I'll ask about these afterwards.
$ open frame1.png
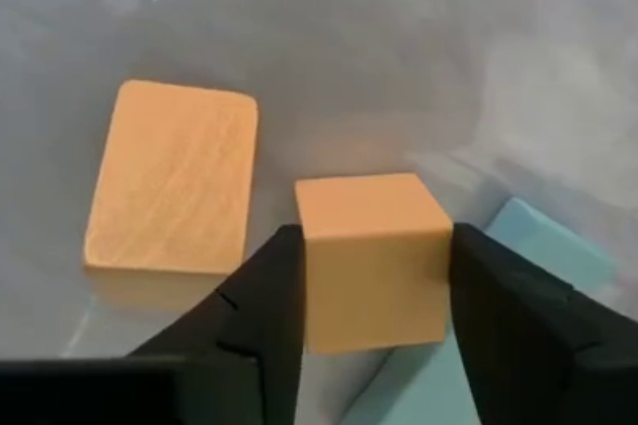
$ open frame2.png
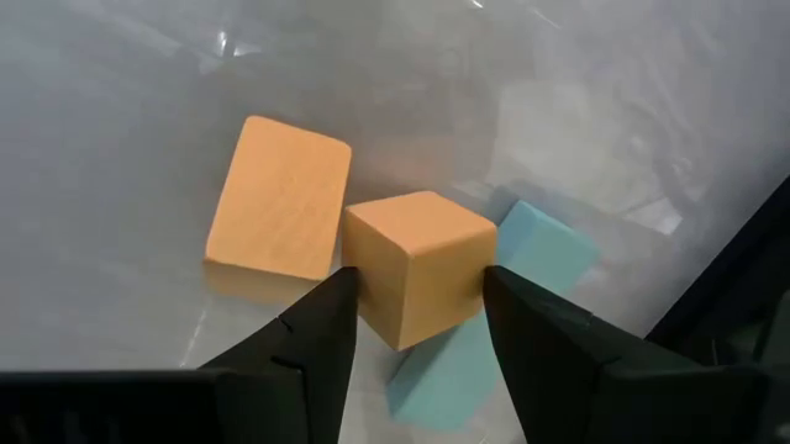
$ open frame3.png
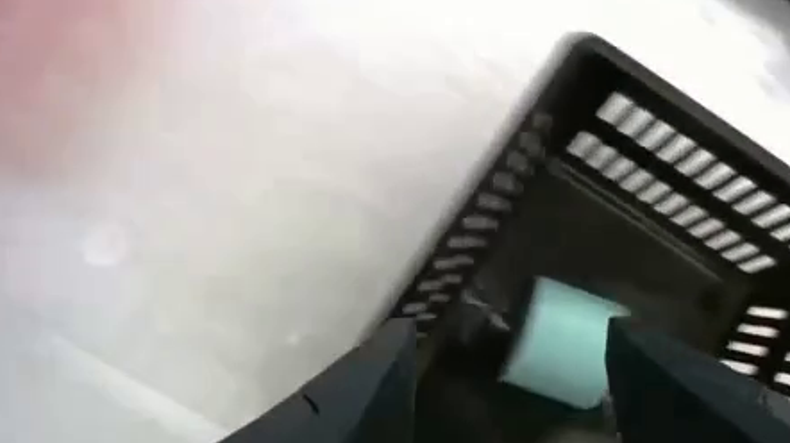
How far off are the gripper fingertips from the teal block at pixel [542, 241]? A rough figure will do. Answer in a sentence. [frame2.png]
The gap from the gripper tips to the teal block at pixel [542, 241] is around 4 cm.

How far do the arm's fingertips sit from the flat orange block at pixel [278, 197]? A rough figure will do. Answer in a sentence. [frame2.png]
The flat orange block at pixel [278, 197] lies roughly 5 cm from the fingertips.

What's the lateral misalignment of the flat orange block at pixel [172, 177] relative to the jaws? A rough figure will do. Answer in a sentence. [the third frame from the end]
The side offset from the fingertips to the flat orange block at pixel [172, 177] works out to 4 cm to the left.

